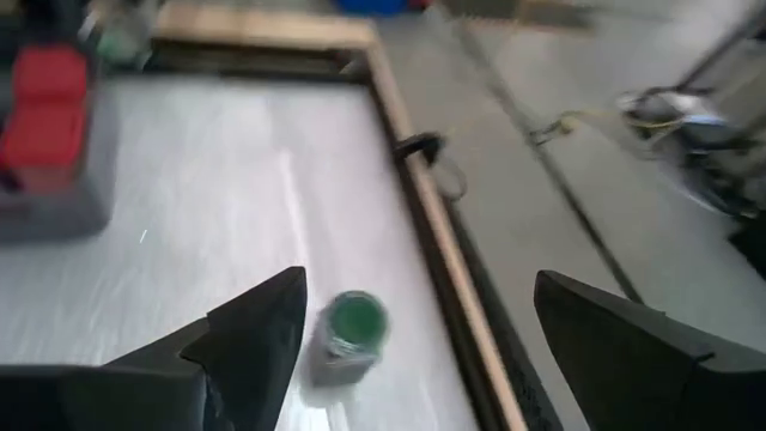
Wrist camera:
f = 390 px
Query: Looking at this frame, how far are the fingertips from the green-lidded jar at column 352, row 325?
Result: 0.171 meters
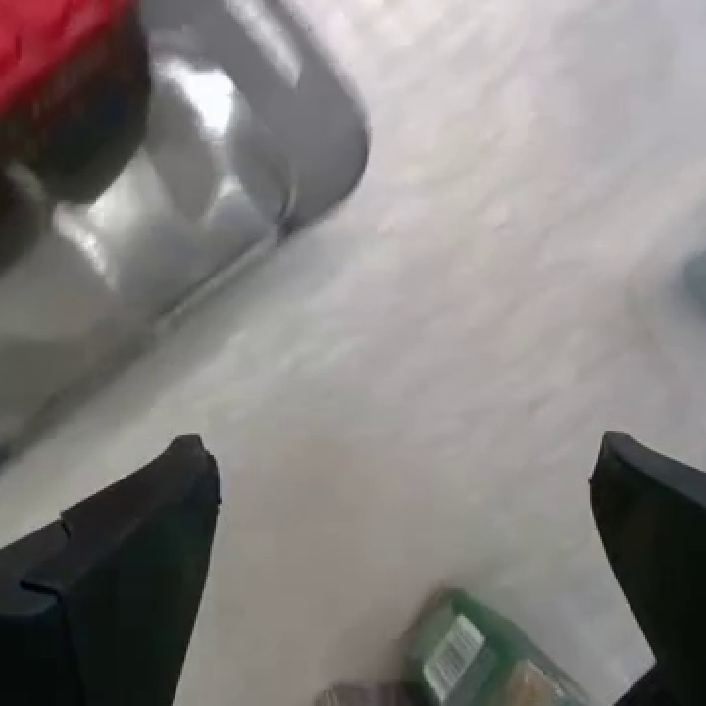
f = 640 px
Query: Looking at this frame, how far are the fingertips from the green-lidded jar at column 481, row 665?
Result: 0.157 meters
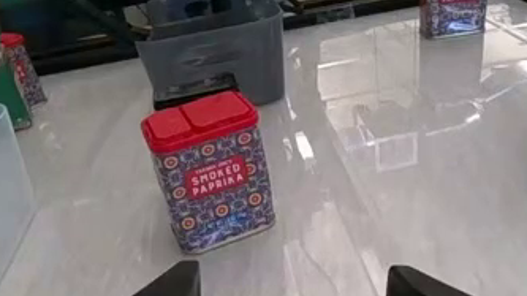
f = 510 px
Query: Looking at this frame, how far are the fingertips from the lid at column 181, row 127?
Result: 0.207 meters
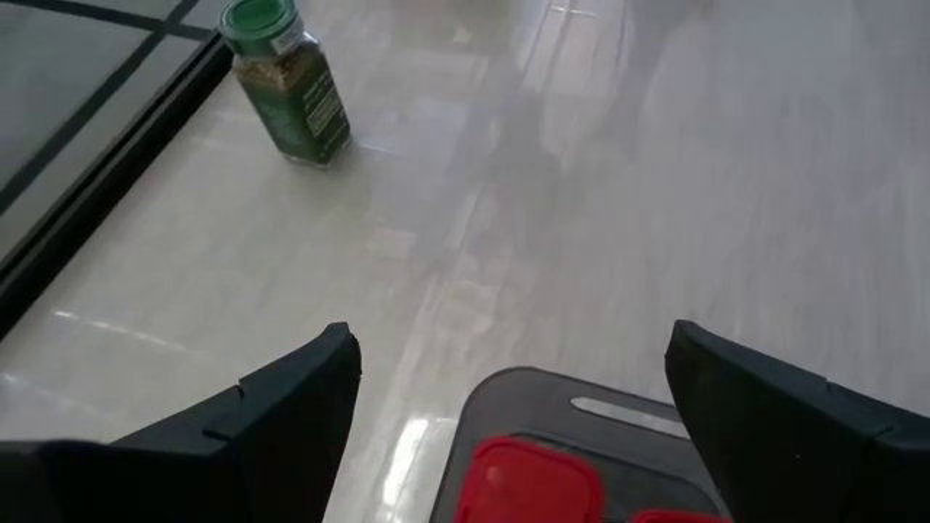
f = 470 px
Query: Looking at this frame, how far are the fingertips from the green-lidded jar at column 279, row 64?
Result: 0.250 meters
